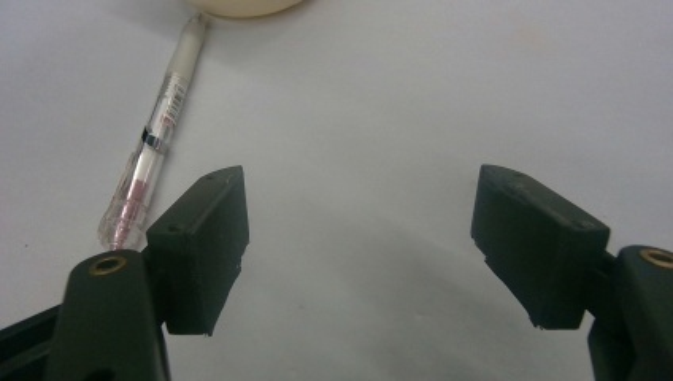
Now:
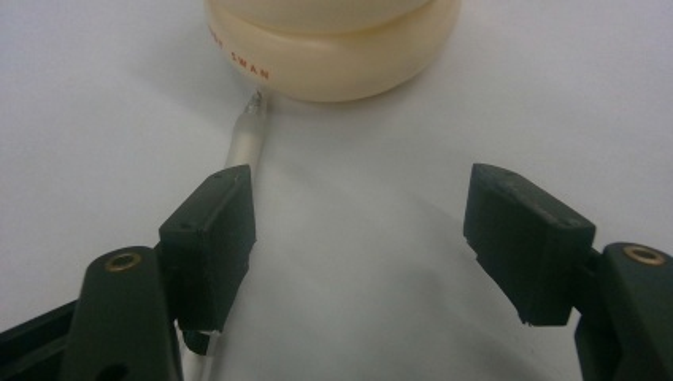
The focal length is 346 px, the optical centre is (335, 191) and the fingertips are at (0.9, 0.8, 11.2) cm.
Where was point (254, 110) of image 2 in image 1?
[196, 21]
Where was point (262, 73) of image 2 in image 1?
out of view
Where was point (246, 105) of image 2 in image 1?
[189, 19]
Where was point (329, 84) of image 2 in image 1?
out of view
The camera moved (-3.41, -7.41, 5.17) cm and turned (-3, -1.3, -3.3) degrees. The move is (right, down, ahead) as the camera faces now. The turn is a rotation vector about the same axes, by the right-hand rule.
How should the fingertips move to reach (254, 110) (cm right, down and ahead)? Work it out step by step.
In image 1: (196, 21)
Lens distortion: small
With the camera's turn undone = (196, 21) rotated by (3, 1.3, 3.3) degrees = (212, -8)
Shift in y = -8 - 110 = -118 px
Pixels from centre = -8 - 191 = -199 px
Depth = (focal length × move down - pixels from centre × move ahead) / shift = (346 × (-7.41) - (-199) × 5.17) / (-118) = (-2563.86 - (-1028.83)) / (-118) = -1535.03 / (-118) = 13.0 cm
Right of the camera = (x - centre x) × depth / focal length = (254 - 335) × 13.0 / 346 = -3.0 cm
Down from the camera = (y - centre y) × depth / focal length = (110 - 191) × 13.0 / 346 = -3.0 cm
From the fingertips = (right, down, depth) - fingertips = (-3.0, -3.0, 13.0) - (0.9, 0.8, 11.2) = (-3.9, -3.8, 1.8) cm
Would the fingertips close on that exact spot? no
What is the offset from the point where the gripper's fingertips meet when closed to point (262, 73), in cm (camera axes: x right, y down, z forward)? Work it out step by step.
In image 1: out of view, so can't triangulate
Estimated depth ≈ 12.3 cm
Right of the camera = (x - centre x) × depth / focal length = (262 - 335) × 12.3 / 346 = -2.6 cm
Down from the camera = (y - centre y) × depth / focal length = (73 - 191) × 12.3 / 346 = -4.2 cm
From the fingertips = (right, down, depth) - fingertips = (-2.6, -4.2, 12.3) - (0.9, 0.8, 11.2) = (-3.5, -5.0, 1.1) cm
Would the fingertips close on that exact spot? no
